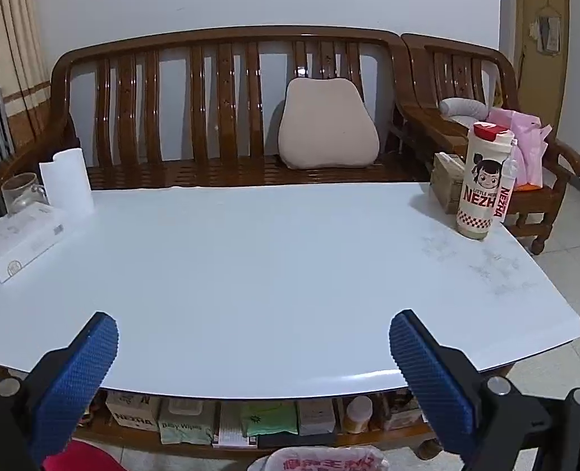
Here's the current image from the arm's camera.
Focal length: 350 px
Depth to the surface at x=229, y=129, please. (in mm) 1416
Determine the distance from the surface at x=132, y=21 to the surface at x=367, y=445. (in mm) 1747
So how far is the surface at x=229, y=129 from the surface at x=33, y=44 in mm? 1029
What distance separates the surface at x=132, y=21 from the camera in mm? 1230
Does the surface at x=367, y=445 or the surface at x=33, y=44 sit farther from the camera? surface at x=33, y=44
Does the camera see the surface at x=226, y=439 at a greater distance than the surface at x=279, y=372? yes
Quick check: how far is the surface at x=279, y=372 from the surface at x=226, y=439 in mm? 337
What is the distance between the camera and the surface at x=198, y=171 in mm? 1373
